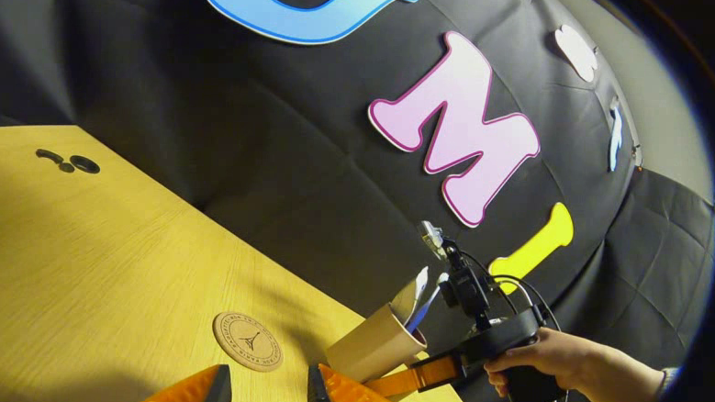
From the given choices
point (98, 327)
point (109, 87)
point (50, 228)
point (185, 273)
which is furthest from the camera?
point (109, 87)

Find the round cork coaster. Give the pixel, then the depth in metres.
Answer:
[248,340], 0.256 metres

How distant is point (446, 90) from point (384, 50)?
0.439 feet

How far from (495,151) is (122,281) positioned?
2.125 ft

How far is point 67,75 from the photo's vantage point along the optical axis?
28.3 centimetres

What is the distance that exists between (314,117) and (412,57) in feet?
0.71

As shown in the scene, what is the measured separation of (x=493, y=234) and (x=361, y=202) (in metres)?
0.34

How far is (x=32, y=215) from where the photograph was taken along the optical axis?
0.14 metres

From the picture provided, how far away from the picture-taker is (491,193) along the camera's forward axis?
59.2cm

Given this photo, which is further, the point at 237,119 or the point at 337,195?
the point at 337,195

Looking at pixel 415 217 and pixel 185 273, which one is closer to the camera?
pixel 185 273

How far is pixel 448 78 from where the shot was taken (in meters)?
0.48

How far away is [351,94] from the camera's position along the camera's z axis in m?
0.45

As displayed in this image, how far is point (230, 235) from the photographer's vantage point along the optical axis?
0.50 m

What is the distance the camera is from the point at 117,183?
32.1cm

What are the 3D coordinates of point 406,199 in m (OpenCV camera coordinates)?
(0.092, -0.005, 0.547)

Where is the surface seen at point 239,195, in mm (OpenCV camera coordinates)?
(-206, -13, 486)

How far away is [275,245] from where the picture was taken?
1.785 feet
